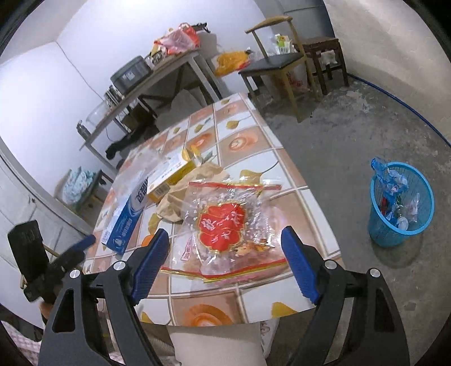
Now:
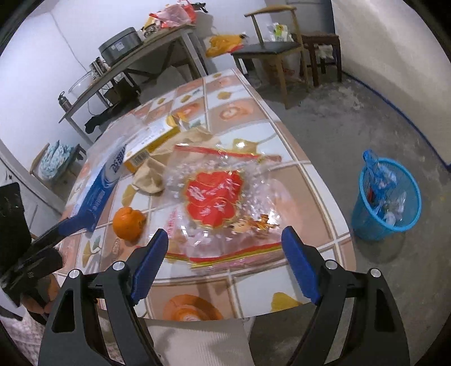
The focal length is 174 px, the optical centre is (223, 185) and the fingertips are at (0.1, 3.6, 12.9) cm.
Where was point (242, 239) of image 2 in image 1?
[246, 259]
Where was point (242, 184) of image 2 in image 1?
[245, 214]
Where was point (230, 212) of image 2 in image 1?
[235, 238]
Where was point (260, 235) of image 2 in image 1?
[260, 255]
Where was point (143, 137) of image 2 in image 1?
[162, 171]
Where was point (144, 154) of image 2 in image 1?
[164, 186]
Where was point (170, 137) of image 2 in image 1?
[186, 172]
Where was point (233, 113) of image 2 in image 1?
[240, 144]
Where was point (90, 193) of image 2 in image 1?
[119, 221]
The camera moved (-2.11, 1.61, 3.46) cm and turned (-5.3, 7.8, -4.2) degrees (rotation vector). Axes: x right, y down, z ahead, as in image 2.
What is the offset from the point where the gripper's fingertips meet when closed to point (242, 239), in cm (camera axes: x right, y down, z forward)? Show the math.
Same point in image 1: (246, 259)
Lens distortion: small
With the camera's turn undone = (246, 259) rotated by (5.3, -7.8, 4.2) degrees = (217, 241)
Parallax in x = 217 - 242 = -25 px
Pixels from centre = 217 - 223 = -6 px
Depth = (focal length * move right - pixels from centre * move ahead) / parallax = (174 * (-2.11) - (-6) * 3.46) / (-25) = (-367.14 - (-20.76)) / (-25) = -346.38 / (-25) = 13.9 cm
Right of the camera: about 1.6 cm
Down from the camera: about 4.5 cm
From the fingertips = (right, down, depth) - fingertips = (1.6, 4.5, 13.9) - (0.1, 3.6, 12.9) = (1.5, 0.9, 1.0) cm
Between the fingers? maybe
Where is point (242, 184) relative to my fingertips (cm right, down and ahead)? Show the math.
Same point in image 1: (245, 214)
Lens distortion: small
With the camera's turn undone = (245, 214) rotated by (5.3, -7.8, 4.2) degrees = (220, 198)
Parallax in x = 220 - 242 = -22 px
Pixels from centre = 220 - 223 = -3 px
Depth = (focal length * move right - pixels from centre * move ahead) / parallax = (174 * (-2.11) - (-3) * 3.46) / (-22) = (-367.14 - (-10.38)) / (-22) = -356.76 / (-22) = 16.2 cm
Right of the camera = (x - centre x) * depth / focal length = (242 - 223) * 16.2 / 174 = 1.8 cm
Down from the camera = (y - centre y) * depth / focal length = (184 - 185) * 16.2 / 174 = -0.1 cm
From the fingertips = (right, down, depth) - fingertips = (1.8, -0.1, 16.2) - (0.1, 3.6, 12.9) = (1.7, -3.7, 3.3) cm
Between the fingers? no
